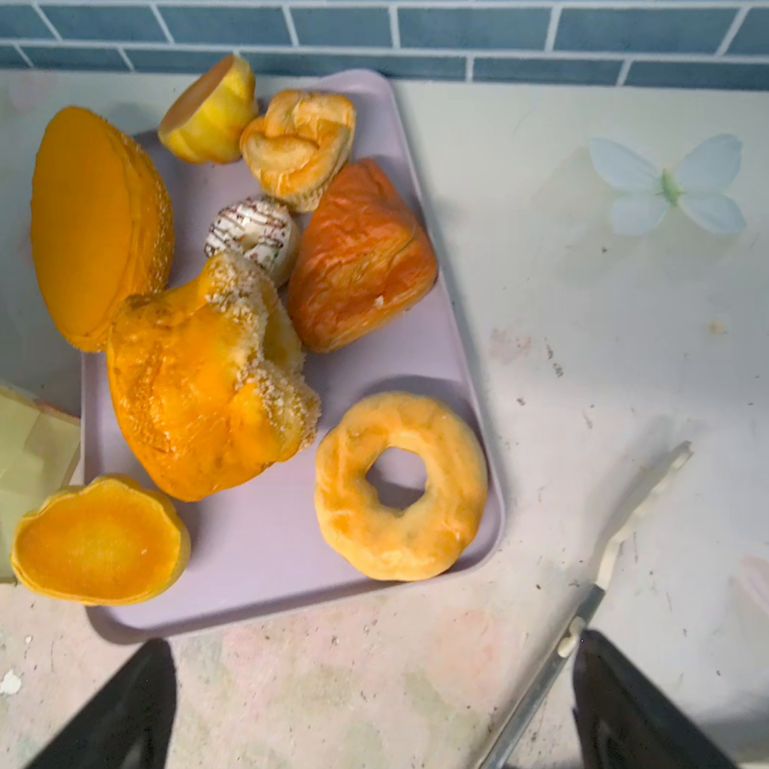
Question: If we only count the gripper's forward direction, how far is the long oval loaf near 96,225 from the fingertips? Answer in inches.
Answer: 11.5

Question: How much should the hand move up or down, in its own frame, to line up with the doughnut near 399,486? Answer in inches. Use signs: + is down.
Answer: 4.5

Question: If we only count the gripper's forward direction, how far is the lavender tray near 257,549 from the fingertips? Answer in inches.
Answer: 7.0

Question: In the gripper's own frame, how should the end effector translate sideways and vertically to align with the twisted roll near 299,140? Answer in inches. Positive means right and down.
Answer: -1.7, -2.6

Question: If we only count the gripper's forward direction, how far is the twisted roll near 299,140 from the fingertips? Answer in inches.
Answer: 13.2

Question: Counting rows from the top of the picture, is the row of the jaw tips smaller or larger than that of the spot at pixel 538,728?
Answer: smaller

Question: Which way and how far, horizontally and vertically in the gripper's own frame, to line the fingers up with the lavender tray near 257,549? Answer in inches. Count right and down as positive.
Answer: -2.6, 5.9

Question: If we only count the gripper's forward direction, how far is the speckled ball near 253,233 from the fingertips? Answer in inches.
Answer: 12.2

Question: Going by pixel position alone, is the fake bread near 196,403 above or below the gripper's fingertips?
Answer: above

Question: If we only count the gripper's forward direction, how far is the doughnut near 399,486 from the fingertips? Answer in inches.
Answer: 7.6

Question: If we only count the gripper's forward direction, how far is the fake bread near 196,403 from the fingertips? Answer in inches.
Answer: 6.2

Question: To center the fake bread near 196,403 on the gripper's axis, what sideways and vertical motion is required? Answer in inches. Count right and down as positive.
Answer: -3.2, 1.5

